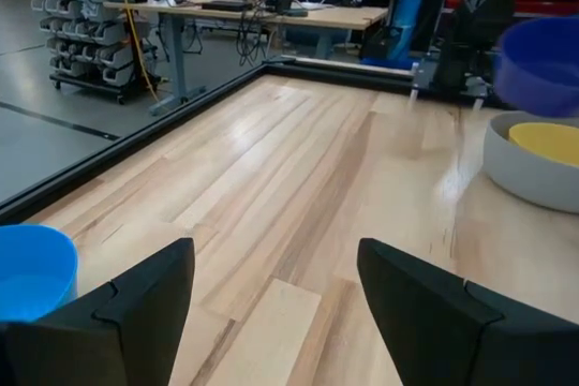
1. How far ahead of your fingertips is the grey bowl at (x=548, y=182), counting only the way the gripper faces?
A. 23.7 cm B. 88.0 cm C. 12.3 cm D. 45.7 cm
A
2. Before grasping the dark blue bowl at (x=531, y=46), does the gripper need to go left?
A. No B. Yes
A
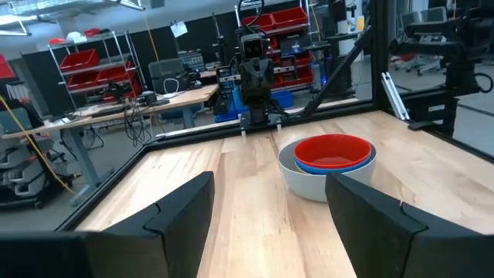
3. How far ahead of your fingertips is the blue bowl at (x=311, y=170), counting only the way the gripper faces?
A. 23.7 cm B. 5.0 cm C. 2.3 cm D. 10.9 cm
A
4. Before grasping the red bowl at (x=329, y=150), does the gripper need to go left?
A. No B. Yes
A
